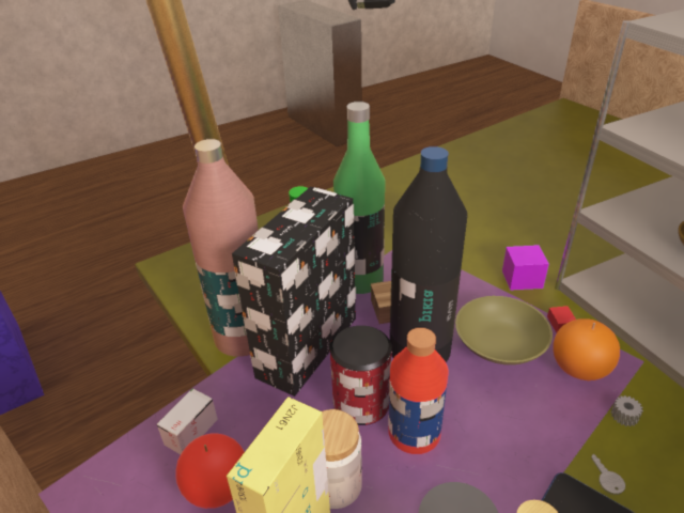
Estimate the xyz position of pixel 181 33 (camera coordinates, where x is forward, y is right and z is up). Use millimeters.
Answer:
(804, -225, 312)

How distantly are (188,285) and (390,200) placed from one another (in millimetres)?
432

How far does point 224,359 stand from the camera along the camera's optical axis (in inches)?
32.30

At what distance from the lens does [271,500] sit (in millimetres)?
474

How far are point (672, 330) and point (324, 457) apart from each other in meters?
0.558

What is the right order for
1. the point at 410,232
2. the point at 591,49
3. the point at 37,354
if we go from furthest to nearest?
the point at 37,354
the point at 591,49
the point at 410,232

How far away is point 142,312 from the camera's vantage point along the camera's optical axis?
2.051 metres

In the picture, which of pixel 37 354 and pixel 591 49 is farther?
pixel 37 354

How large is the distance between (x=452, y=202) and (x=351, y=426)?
271 millimetres

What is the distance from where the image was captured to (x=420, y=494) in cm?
64.8

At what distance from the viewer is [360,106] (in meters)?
0.770

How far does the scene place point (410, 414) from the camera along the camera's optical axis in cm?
64.4

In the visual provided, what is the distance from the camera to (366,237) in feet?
2.810

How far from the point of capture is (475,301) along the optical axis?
0.854m

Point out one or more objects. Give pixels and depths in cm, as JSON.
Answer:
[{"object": "bottle", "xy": [426, 254], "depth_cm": 66.8}, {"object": "can", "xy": [361, 373], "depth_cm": 66.0}, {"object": "key", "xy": [609, 479], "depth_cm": 65.2}, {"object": "box", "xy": [187, 420], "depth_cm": 68.6}]

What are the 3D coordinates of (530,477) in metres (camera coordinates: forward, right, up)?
(0.660, 0.217, -0.254)

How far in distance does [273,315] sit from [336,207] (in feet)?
0.518
